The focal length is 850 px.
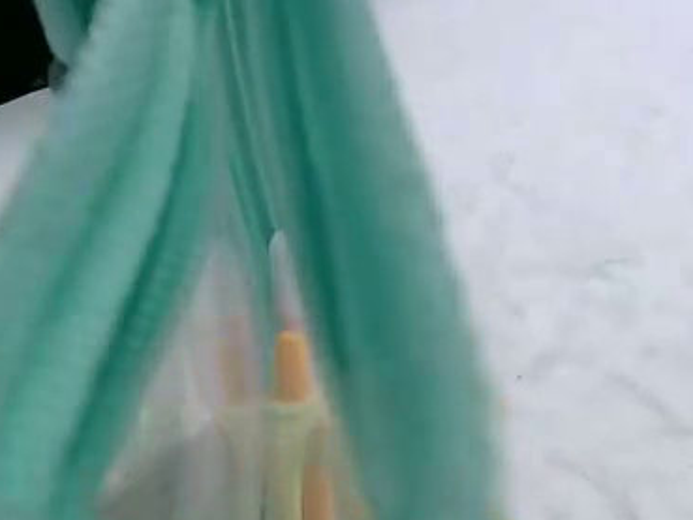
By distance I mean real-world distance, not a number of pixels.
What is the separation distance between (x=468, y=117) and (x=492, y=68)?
0.042 m

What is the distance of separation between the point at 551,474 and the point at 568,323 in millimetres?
64

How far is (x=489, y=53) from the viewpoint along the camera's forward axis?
1.460 ft

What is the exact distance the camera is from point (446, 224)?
1.156 feet

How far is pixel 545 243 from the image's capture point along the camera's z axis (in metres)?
0.343

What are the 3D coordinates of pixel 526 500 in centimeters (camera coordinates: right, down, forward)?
(5.5, 7.4, 26.3)

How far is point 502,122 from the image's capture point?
0.403m

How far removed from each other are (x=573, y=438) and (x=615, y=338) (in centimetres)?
4.6

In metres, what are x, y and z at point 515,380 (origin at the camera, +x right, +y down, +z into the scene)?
(0.058, 0.042, 0.297)

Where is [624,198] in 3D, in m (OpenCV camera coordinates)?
(0.113, -0.025, 0.357)

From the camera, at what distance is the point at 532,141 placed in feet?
1.280

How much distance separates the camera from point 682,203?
1.152 feet

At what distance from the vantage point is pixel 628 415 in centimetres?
28.2

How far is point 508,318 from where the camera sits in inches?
12.48

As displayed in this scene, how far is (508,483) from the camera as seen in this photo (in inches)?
10.52

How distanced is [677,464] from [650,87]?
205mm
